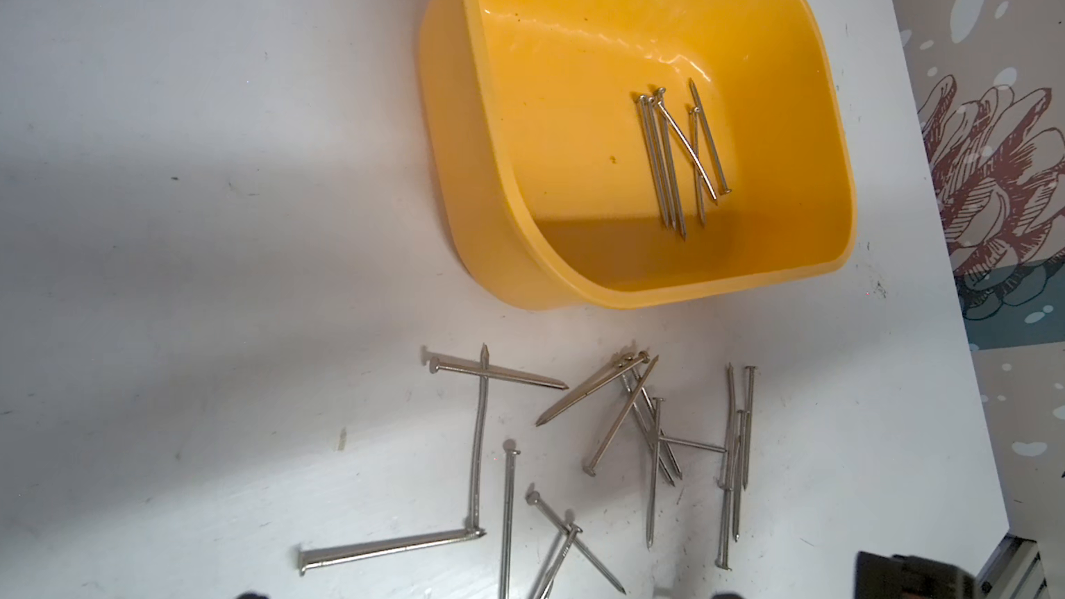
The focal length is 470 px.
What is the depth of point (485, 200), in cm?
16.0
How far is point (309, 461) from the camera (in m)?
0.169
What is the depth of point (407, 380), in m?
0.190
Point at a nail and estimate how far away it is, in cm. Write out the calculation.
Pixel: (324, 557)
Edge pixels: (298, 563), (468, 528)
Span in the image = sqrt((468 - 298)**2 + (563 - 528)**2) = 174 px
True span ~ 6.5 cm
Distance from the camera = focal length * true span / span in the image = 470 * 6.5 / 174 = 17.6 cm
